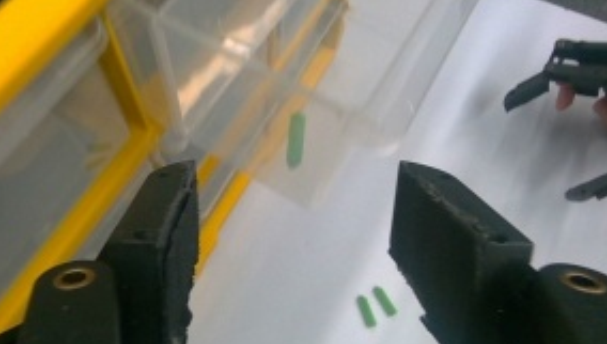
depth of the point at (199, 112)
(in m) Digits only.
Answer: 0.166
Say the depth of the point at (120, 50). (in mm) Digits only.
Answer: 154
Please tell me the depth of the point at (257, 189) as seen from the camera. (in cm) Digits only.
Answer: 43.2
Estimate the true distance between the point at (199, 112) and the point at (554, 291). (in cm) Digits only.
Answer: 12.8
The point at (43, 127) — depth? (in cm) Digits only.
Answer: 14.3
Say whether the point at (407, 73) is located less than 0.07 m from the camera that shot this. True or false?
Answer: False
